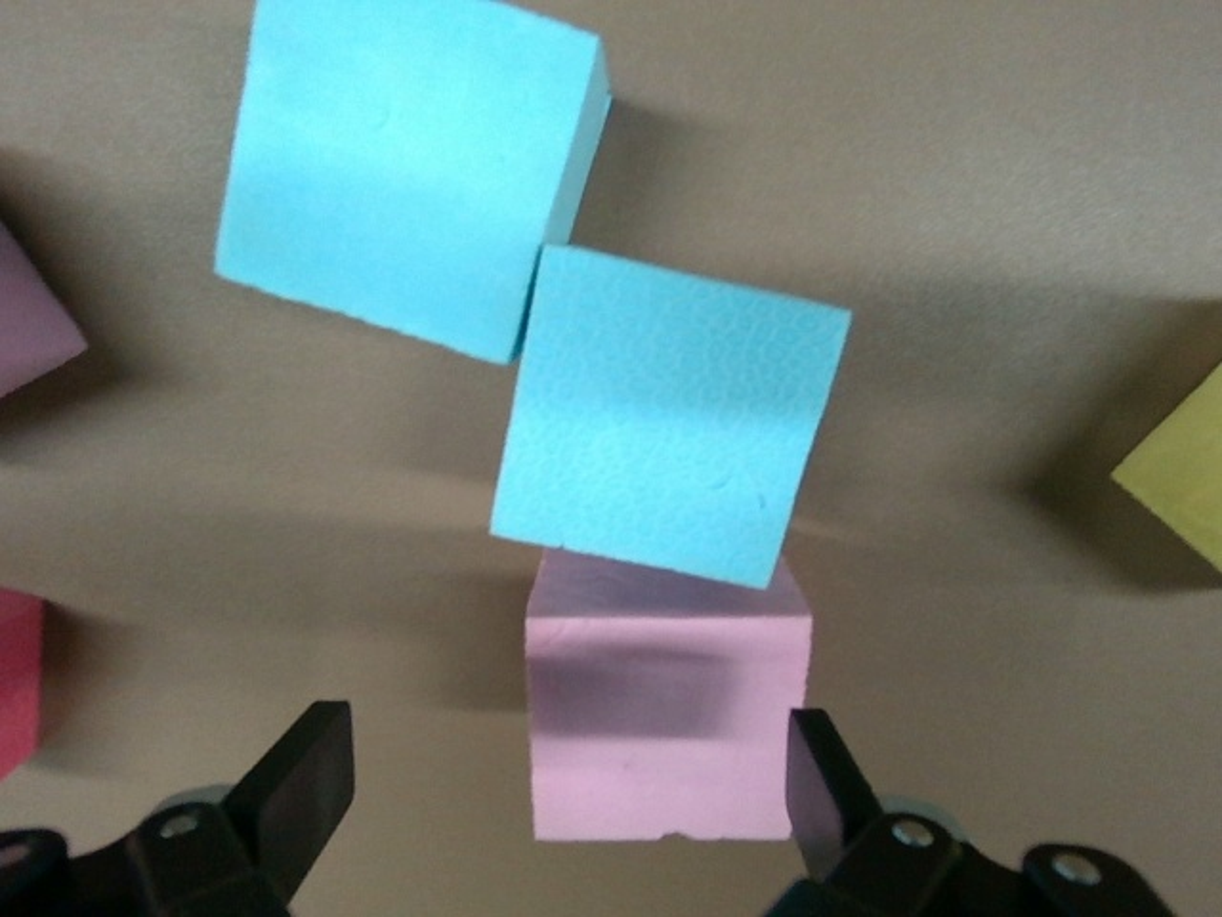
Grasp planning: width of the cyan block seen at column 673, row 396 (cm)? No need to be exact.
6

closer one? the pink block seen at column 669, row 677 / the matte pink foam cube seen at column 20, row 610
pink block

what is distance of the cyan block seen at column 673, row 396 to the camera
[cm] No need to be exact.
14

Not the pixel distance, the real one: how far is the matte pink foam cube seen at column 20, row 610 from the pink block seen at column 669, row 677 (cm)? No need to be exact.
20

